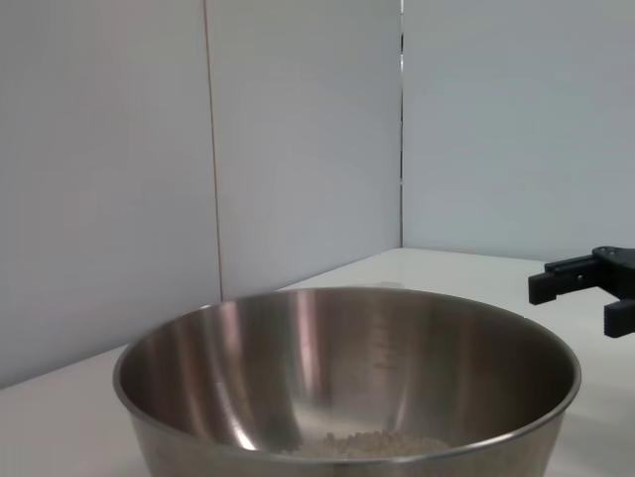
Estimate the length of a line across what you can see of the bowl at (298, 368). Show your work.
Physical span ≈ 20.6 cm
Edges: (113, 382), (579, 382)
Span in pixels = 579 − 113 = 466 px
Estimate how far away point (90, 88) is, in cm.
52.3
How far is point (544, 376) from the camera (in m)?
0.309
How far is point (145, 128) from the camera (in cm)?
57.2
